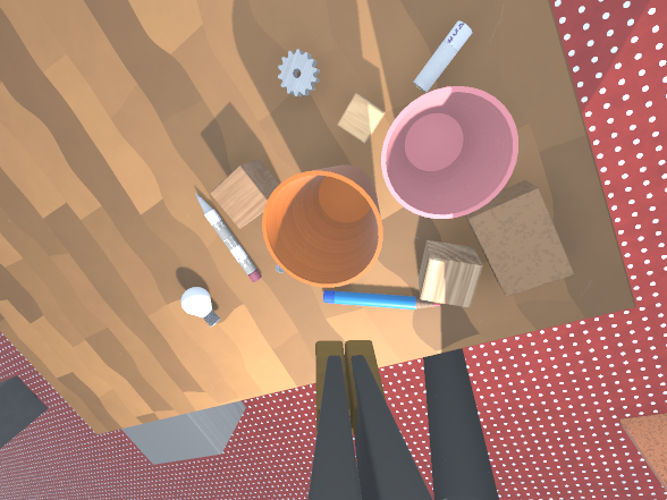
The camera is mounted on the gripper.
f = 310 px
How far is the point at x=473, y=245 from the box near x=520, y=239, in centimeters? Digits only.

4.8

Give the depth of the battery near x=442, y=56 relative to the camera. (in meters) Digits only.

0.246

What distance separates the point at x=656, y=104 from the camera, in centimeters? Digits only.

77.8

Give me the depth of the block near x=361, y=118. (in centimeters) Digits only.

26.2

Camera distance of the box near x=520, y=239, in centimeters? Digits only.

27.2

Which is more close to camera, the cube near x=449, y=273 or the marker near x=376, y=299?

cube

